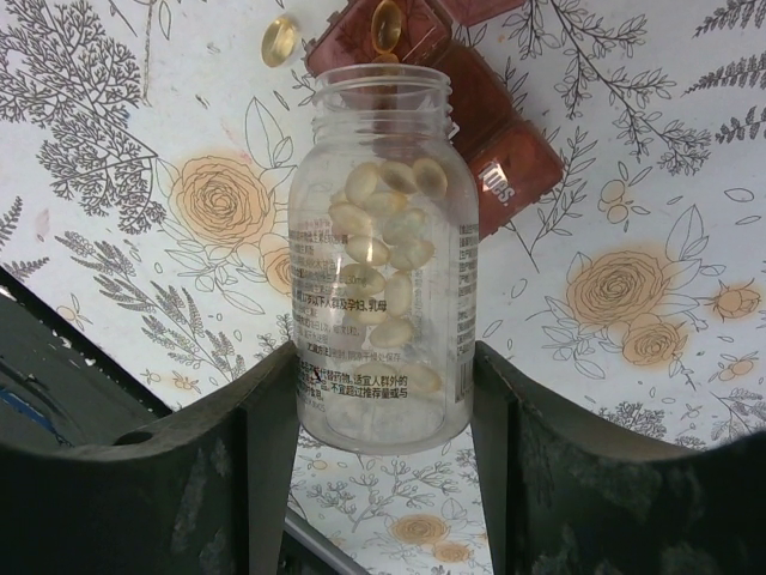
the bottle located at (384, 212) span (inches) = 3.7
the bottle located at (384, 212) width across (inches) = 1.8
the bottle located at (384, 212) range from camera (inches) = 4.2
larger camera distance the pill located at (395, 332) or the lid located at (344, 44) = lid
